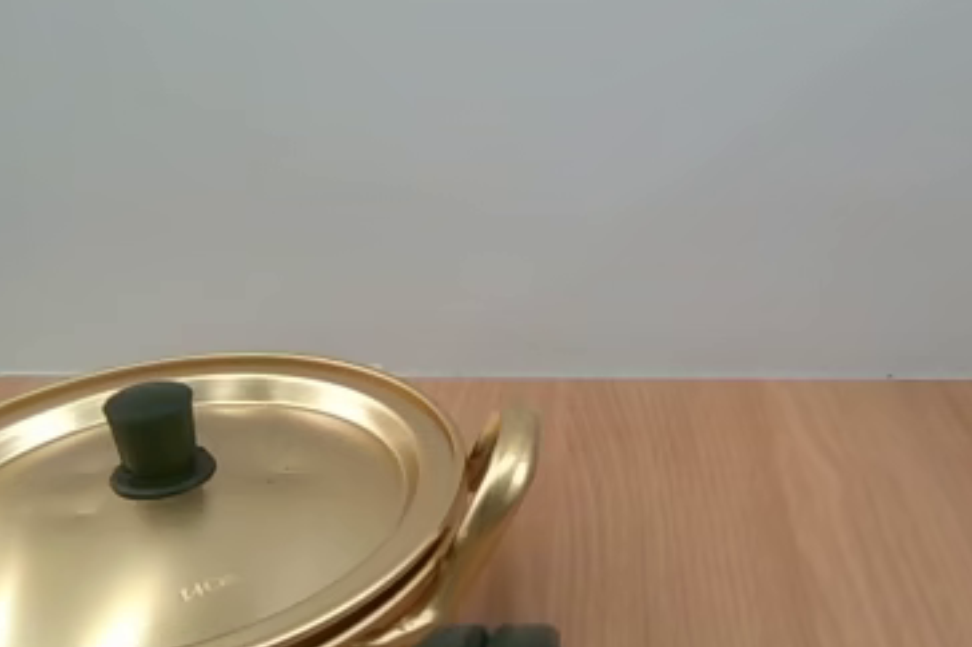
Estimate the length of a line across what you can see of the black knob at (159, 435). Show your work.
Physical size ≈ 3.1 cm
Opposite edges: (155, 382), (164, 497)
Apparent size = √((164 − 155)² + (497 − 382)²) = 115 px
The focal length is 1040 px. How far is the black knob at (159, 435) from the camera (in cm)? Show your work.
Depth = focal length × physical size / apparent size = 1040 × 3.1 / 115 = 28.0 cm
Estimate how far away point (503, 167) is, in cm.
45.7
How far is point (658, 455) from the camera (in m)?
0.44
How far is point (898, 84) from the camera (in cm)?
43.6
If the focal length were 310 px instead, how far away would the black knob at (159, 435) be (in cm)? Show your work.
Depth = focal length × physical size / apparent size = 310 × 3.1 / 115 = 8.4 cm
